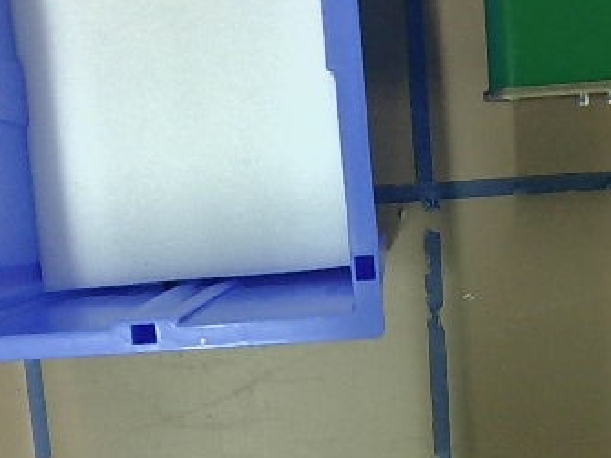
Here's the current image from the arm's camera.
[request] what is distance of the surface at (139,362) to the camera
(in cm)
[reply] 50cm
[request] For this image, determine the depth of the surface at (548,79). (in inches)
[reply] 16in
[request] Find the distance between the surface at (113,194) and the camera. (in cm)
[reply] 46cm
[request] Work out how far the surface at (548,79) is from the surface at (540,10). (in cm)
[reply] 3cm
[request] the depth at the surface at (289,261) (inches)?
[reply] 18in
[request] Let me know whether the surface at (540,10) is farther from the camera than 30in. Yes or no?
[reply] no
